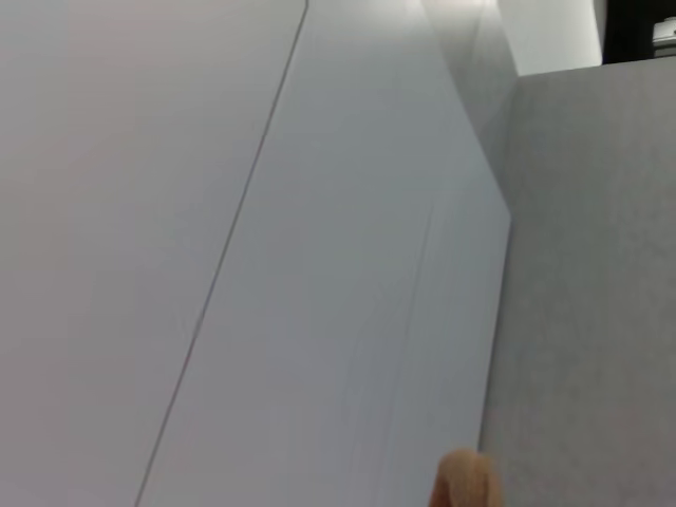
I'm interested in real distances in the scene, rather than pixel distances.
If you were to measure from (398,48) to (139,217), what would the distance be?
0.577 metres

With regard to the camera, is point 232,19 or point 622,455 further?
point 622,455

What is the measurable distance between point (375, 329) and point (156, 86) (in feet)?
1.493

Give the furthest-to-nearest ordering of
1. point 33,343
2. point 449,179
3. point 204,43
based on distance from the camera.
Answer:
point 449,179 > point 204,43 > point 33,343

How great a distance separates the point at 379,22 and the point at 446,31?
39.9 cm

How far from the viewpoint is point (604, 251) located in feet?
4.582

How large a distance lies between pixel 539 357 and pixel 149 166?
1.066m

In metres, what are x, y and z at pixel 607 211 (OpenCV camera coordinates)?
(0.614, -0.099, 1.440)

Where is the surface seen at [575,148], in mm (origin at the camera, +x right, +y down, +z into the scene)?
(587, -260, 1560)

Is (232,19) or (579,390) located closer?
(232,19)

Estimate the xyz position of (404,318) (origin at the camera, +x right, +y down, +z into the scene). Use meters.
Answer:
(0.106, 0.090, 0.933)

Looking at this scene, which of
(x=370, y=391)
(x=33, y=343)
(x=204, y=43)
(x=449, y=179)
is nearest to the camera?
(x=33, y=343)

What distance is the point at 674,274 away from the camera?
1.310 m

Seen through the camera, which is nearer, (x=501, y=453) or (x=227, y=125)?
(x=227, y=125)

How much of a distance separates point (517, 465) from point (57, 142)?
1104mm

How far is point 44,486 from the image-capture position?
1.275ft

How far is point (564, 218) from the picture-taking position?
1479 mm

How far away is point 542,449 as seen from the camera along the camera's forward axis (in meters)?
1.248

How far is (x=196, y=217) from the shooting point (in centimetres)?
52.7

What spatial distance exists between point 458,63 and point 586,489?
2.779 feet

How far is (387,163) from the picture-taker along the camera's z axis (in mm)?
881

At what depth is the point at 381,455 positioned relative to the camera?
821mm

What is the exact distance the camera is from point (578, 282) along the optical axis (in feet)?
4.549
